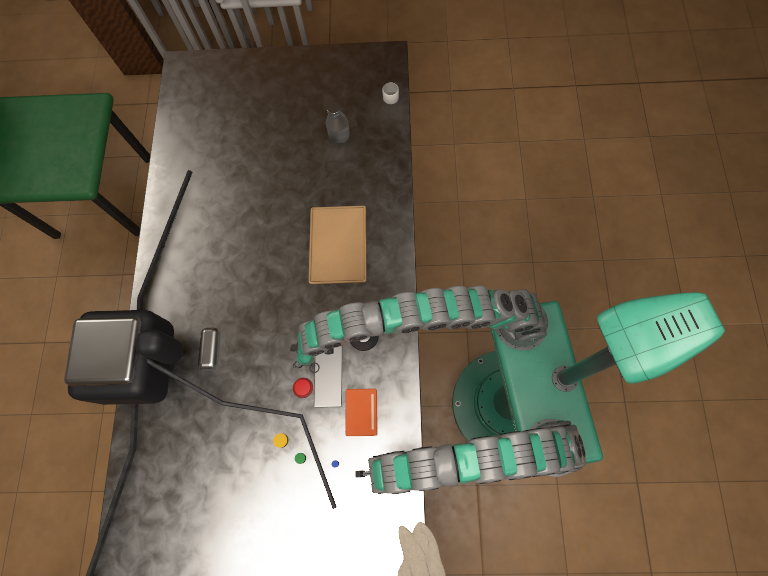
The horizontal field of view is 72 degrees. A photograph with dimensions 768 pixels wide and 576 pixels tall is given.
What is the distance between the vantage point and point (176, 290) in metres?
2.016

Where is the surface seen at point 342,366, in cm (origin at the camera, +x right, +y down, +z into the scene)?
(-15.0, 28.4, 189.9)

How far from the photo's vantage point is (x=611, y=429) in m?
2.582

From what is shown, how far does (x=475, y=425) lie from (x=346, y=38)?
2.523 meters

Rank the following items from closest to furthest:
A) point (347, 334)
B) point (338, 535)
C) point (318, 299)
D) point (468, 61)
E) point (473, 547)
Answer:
point (347, 334)
point (338, 535)
point (318, 299)
point (473, 547)
point (468, 61)

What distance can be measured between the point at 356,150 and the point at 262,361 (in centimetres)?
93.7

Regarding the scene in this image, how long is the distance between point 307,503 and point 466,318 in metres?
0.874

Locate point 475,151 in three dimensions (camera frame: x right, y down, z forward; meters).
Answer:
(0.540, -0.805, 3.092)

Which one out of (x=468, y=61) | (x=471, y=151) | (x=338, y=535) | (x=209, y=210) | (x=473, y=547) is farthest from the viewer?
(x=468, y=61)

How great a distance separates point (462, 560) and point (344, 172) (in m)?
1.838

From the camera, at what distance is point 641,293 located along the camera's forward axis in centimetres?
278.7

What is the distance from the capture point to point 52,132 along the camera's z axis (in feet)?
8.486

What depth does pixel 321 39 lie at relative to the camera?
339.2 centimetres

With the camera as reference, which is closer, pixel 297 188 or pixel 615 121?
pixel 297 188

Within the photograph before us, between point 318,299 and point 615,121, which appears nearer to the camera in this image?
point 318,299

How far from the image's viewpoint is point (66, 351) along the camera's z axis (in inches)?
111.09

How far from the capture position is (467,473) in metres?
1.170

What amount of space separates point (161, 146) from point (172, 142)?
0.049 meters

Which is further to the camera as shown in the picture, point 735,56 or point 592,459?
point 735,56

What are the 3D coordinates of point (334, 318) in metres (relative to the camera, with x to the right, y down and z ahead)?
(-0.130, 0.080, 1.377)

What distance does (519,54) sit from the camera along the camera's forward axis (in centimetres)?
329.1

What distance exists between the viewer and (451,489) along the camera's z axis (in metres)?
2.529

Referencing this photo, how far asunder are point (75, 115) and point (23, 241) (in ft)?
2.989
